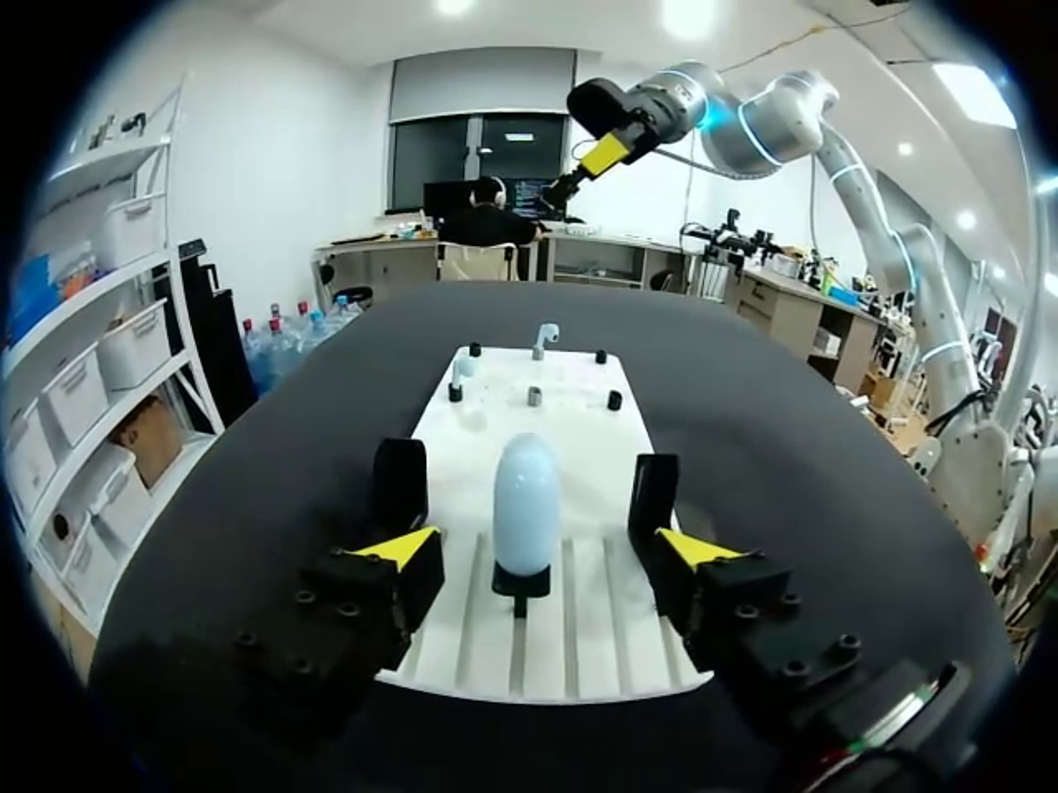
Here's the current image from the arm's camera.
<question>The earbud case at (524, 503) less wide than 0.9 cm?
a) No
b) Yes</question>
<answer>a)</answer>
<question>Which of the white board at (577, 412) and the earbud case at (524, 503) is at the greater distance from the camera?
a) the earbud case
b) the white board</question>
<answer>b)</answer>
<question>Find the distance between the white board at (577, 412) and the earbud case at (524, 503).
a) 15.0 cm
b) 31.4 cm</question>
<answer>a)</answer>
